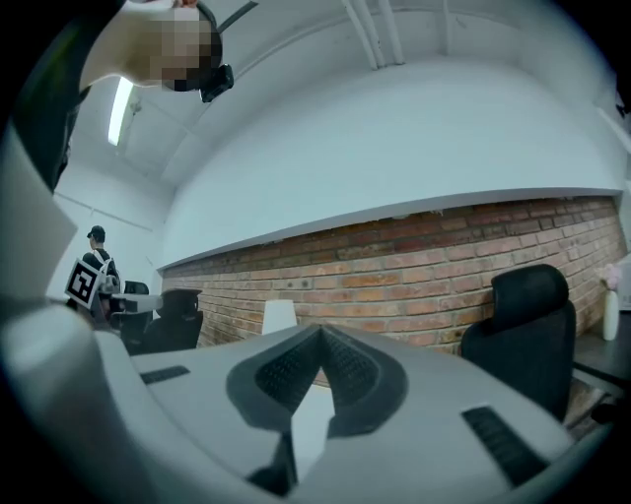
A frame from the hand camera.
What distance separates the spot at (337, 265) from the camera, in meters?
0.632m

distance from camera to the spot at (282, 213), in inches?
25.7in

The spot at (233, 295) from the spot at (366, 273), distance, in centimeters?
83.6cm

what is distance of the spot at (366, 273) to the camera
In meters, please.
0.574m

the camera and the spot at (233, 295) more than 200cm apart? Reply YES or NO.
NO

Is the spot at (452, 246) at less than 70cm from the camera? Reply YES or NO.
YES

